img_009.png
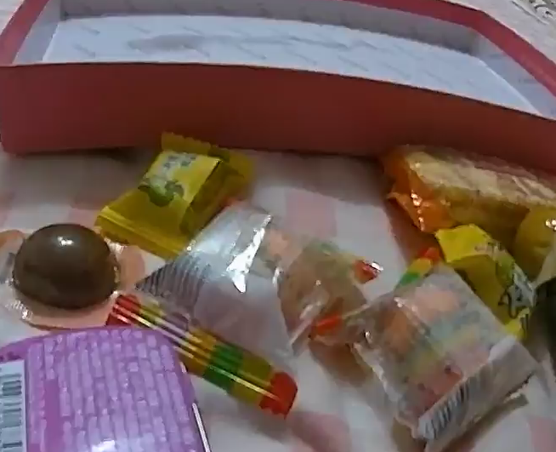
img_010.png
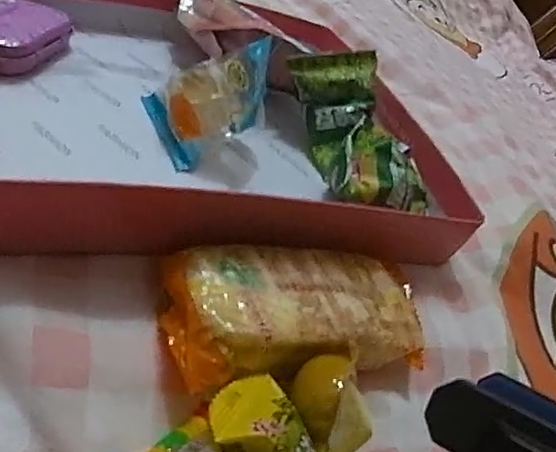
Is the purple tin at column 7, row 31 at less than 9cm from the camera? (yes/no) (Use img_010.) no
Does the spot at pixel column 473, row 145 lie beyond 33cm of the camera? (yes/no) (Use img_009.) no
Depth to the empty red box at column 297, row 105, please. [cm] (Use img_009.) 17.2
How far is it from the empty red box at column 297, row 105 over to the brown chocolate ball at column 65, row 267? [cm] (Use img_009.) 9.3
